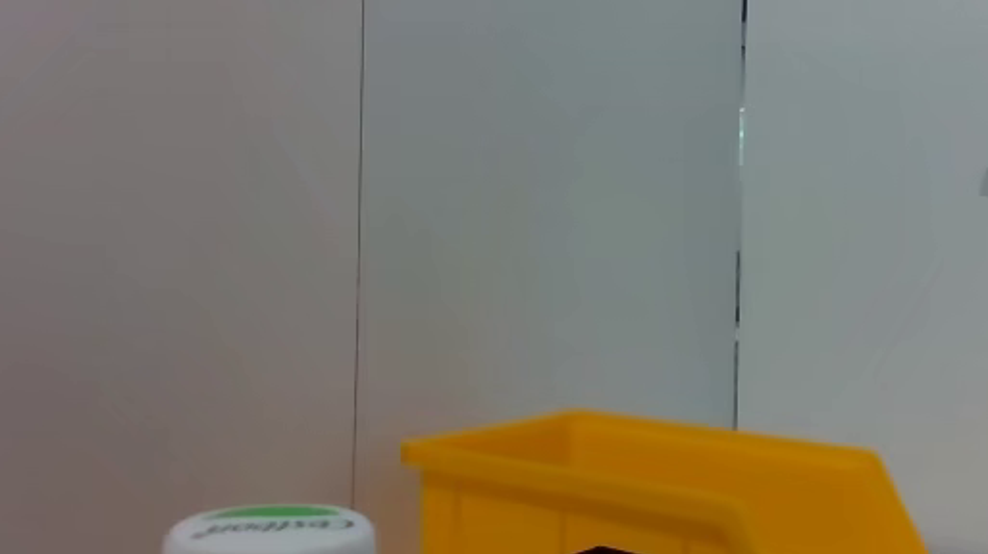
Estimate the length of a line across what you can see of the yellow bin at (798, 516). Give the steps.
Physical size: about 23.5 cm
Opposite edges: (422, 550), (925, 550)
Size in pixels = 925 - 422 = 503 px
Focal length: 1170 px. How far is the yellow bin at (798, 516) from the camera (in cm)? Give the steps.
Distance = focal length * physical size / size in pixels = 1170 * 23.5 / 503 = 54.7 cm
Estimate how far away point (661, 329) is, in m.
0.83
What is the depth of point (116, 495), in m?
0.49
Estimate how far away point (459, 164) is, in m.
0.66
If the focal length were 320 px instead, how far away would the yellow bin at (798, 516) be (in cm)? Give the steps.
Distance = focal length * physical size / size in pixels = 320 * 23.5 / 503 = 15.0 cm
